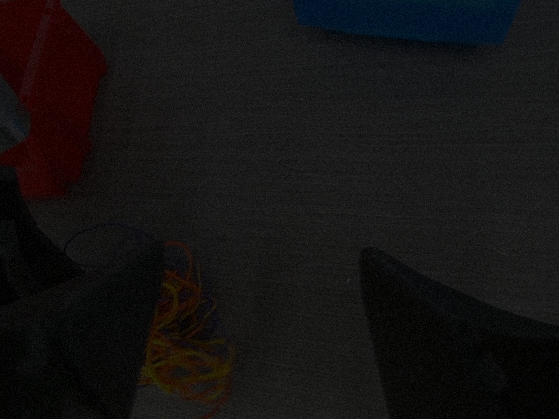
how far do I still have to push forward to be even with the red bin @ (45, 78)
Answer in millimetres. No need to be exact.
approx. 188 mm
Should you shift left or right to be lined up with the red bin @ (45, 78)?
left
